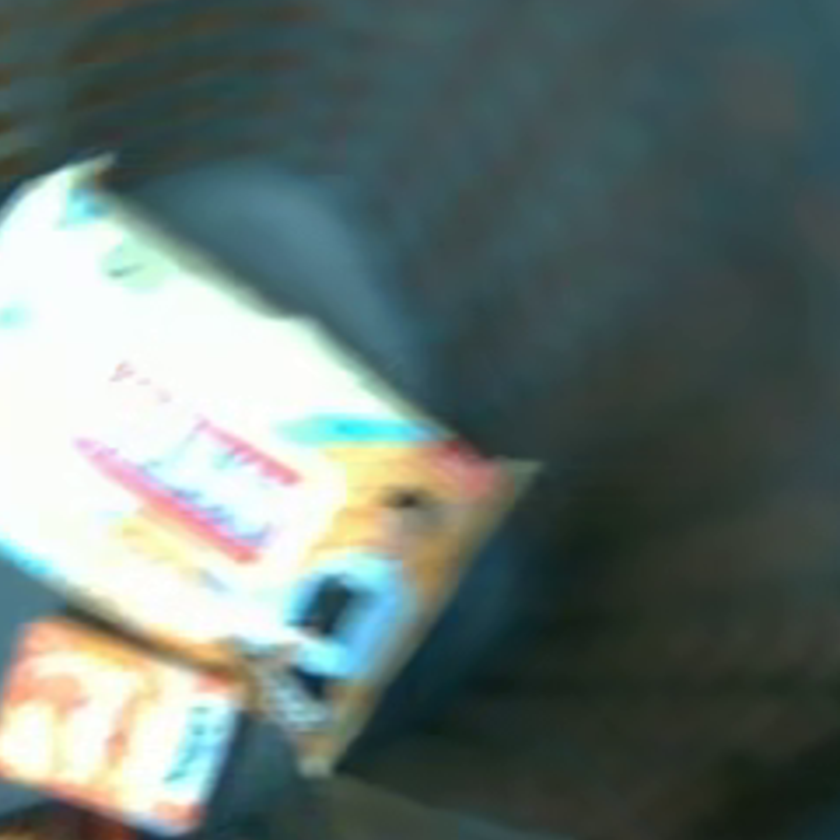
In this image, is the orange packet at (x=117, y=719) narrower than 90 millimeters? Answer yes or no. yes
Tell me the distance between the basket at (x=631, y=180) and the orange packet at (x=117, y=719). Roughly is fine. That's roughly 23 centimeters.
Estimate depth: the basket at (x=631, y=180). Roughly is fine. 32 centimeters, roughly.
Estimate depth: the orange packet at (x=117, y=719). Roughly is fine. Maybe 38 centimeters.
